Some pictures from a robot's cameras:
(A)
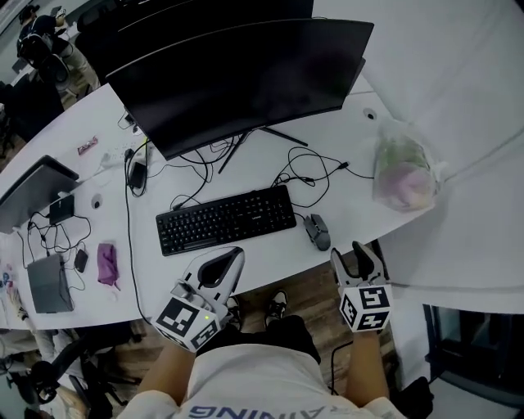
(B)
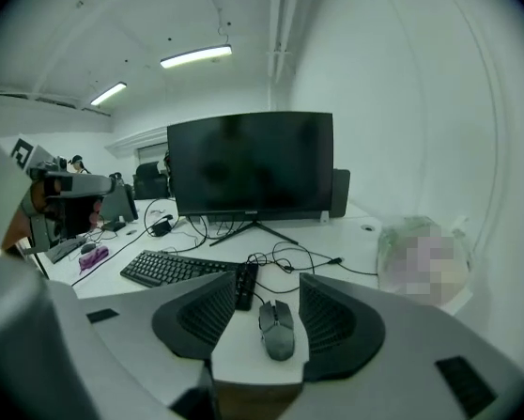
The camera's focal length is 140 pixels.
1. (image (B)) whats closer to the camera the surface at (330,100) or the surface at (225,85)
surface at (330,100)
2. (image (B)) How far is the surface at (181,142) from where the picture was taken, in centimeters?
44.9
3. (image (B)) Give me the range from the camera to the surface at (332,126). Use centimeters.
42.4
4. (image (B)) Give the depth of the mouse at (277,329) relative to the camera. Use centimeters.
19.7
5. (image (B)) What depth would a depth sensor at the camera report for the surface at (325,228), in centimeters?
59.1
